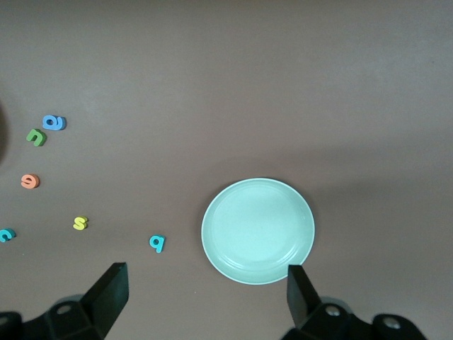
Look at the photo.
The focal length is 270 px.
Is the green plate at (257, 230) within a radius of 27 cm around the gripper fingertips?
no
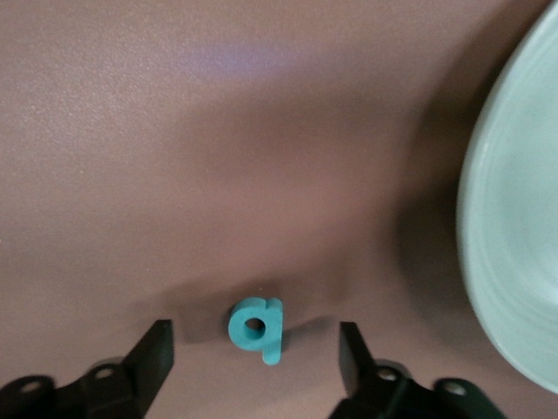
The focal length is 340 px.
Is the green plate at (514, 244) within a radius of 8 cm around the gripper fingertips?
no
